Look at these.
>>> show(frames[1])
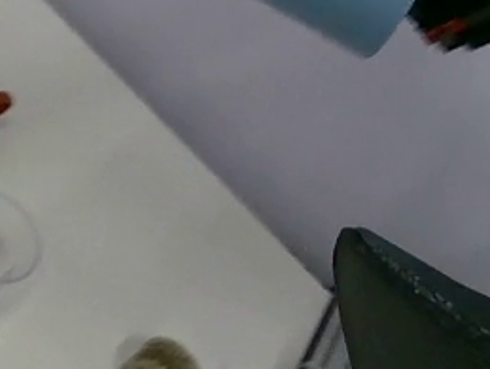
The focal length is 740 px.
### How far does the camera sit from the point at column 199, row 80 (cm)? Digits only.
94.6

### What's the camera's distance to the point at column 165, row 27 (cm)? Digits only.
93.2

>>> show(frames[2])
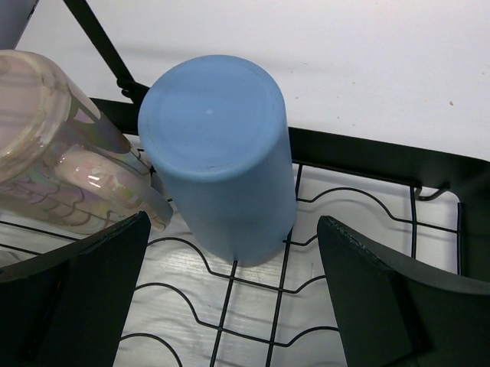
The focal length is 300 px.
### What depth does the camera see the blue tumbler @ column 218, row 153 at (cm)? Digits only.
11.7

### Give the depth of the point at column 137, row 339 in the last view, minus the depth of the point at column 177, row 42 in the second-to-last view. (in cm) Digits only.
-69.8

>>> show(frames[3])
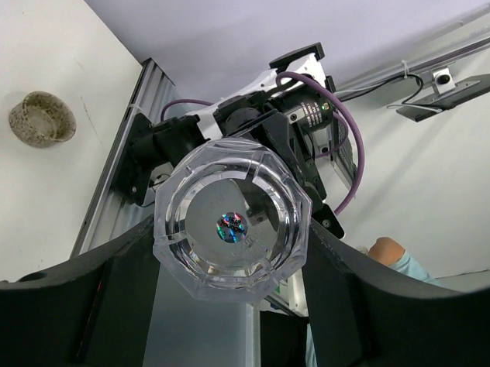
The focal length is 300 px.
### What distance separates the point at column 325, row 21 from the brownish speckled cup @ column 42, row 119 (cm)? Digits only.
59.3

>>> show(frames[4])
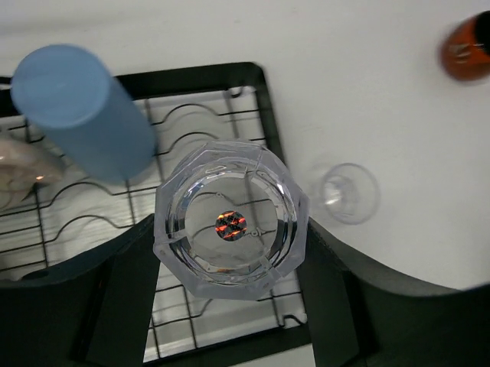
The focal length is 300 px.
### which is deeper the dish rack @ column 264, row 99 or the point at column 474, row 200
point at column 474, row 200

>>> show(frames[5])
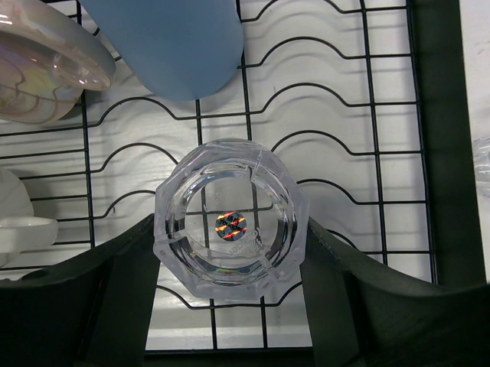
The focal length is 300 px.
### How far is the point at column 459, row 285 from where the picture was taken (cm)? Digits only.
18.7

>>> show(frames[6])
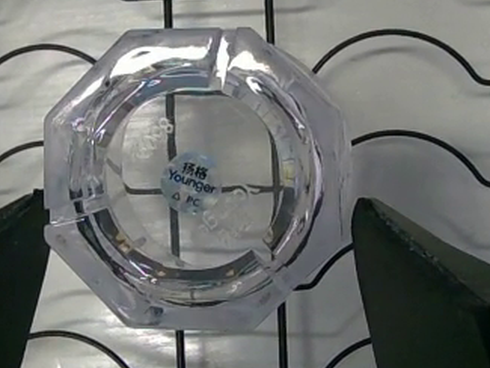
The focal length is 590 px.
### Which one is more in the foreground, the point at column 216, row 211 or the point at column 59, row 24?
point at column 216, row 211

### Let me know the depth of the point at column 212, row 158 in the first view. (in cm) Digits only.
98.9

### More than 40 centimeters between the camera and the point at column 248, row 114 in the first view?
Yes.

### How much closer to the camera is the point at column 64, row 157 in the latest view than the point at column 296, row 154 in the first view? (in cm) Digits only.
82.0

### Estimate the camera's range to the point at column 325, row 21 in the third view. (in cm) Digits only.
67.2

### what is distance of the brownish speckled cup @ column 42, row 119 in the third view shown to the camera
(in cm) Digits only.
43.1

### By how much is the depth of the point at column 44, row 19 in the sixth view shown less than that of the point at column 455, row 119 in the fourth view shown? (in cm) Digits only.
18.4

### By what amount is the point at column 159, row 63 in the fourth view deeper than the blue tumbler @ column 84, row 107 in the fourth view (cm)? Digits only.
17.3

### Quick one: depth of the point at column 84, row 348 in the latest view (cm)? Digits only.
24.5

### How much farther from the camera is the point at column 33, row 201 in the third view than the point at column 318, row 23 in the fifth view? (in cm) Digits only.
15.4

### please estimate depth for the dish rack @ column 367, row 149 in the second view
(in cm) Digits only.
21.6

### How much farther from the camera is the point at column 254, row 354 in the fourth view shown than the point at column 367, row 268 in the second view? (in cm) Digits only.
19.3

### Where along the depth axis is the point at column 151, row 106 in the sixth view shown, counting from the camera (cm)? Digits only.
12.4

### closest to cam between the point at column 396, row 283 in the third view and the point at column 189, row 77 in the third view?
point at column 396, row 283 in the third view

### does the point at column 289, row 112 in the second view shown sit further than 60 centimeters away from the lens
No.

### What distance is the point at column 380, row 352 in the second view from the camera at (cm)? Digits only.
8.2

